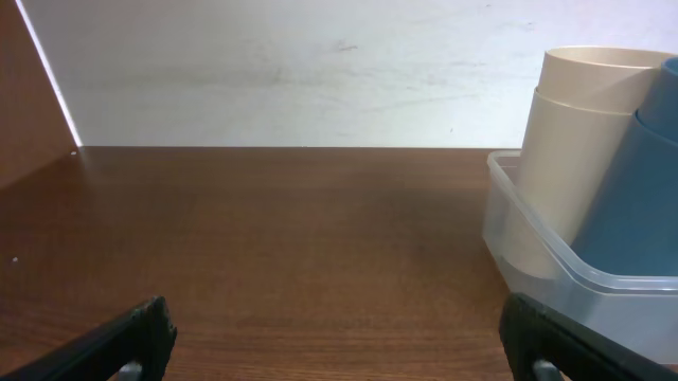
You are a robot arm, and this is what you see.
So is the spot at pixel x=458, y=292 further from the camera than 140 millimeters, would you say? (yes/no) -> Yes.
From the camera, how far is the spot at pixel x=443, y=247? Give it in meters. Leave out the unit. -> 0.381
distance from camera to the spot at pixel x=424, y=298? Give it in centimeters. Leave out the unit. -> 31.9
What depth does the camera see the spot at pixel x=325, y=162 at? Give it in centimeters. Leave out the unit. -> 57.7
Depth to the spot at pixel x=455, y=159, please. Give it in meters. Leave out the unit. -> 0.576
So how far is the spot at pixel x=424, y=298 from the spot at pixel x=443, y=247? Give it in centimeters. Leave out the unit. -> 8.1
